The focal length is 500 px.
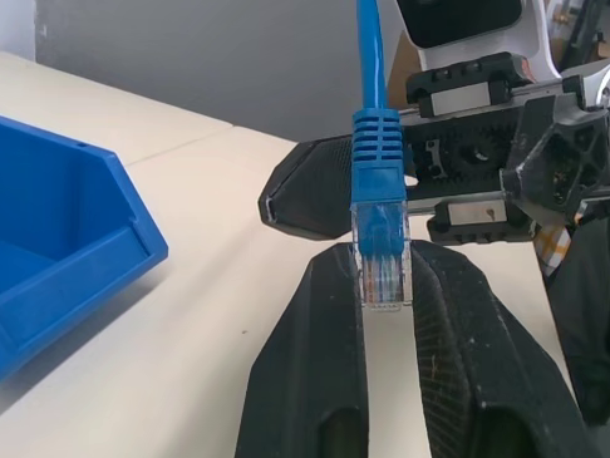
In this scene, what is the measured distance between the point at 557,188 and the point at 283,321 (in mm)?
89

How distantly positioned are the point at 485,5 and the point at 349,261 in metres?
0.121

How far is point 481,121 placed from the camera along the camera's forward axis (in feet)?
0.522

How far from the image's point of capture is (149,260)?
27.7cm

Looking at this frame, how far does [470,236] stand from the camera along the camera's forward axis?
0.569 feet

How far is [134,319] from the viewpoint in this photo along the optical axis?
27.3 cm

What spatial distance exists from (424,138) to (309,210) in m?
0.057

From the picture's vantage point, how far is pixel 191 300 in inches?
11.69

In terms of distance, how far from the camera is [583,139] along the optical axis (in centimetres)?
12.7

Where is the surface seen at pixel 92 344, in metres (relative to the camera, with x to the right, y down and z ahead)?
(-0.104, 0.056, 0.251)

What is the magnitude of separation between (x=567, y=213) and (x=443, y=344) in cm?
8.3

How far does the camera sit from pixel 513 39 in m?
0.166

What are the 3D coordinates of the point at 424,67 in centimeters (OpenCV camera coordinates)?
(4.5, -6.1, 18.2)

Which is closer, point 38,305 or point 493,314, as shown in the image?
point 493,314

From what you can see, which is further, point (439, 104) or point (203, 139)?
point (203, 139)

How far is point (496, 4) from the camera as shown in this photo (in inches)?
6.24

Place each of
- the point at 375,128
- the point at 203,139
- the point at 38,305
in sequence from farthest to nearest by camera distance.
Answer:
the point at 203,139, the point at 38,305, the point at 375,128
